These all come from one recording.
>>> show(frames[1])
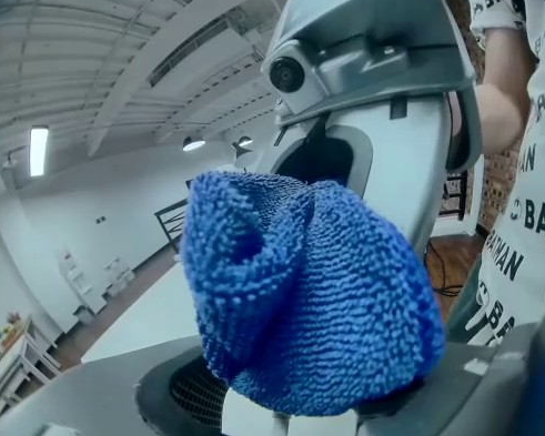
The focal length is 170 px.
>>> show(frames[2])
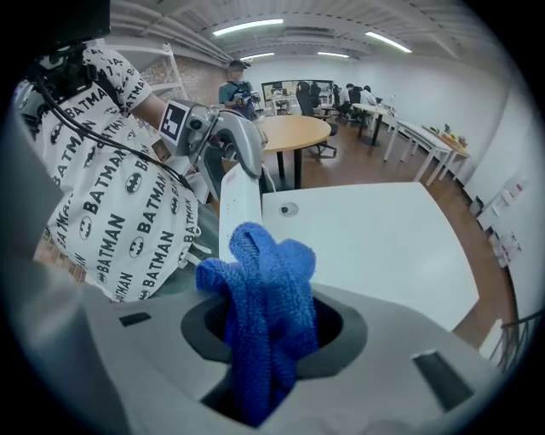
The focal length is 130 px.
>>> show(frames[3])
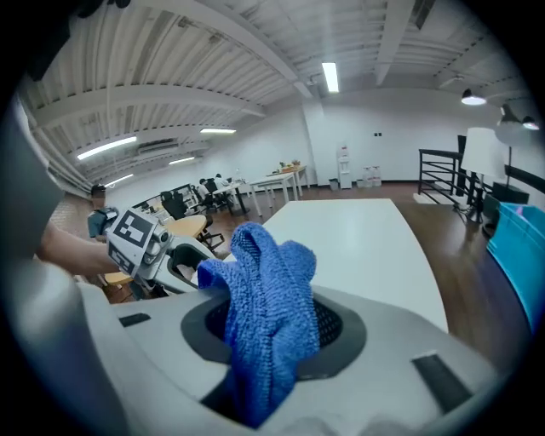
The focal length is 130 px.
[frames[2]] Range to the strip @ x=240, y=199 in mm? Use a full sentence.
Relative to the camera, the strip @ x=240, y=199 sits at a depth of 146 mm.
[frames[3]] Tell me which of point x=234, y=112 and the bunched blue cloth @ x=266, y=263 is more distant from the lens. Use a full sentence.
As for point x=234, y=112 and the bunched blue cloth @ x=266, y=263, the farther away is point x=234, y=112.
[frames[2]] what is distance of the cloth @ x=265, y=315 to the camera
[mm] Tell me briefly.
The cloth @ x=265, y=315 is at a depth of 62 mm.
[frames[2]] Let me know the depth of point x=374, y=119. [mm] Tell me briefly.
Point x=374, y=119 is at a depth of 2497 mm.
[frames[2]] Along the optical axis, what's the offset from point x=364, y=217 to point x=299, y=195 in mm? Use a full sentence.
The depth of point x=299, y=195 minus the depth of point x=364, y=217 comes out to 92 mm.
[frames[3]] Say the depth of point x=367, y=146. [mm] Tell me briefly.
The range from the camera to point x=367, y=146 is 2799 mm.
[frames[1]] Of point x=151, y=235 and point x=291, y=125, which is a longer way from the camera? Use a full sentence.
Of the two, point x=151, y=235 and point x=291, y=125, the farther is point x=151, y=235.
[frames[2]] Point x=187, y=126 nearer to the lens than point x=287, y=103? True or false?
true
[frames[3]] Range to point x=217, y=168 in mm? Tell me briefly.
The camera sees point x=217, y=168 at a depth of 5358 mm.
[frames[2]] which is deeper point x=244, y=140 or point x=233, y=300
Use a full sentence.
Of the two, point x=244, y=140 and point x=233, y=300, the farther is point x=244, y=140.
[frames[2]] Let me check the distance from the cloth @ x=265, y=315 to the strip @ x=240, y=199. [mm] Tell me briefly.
The cloth @ x=265, y=315 and the strip @ x=240, y=199 are 118 mm apart.
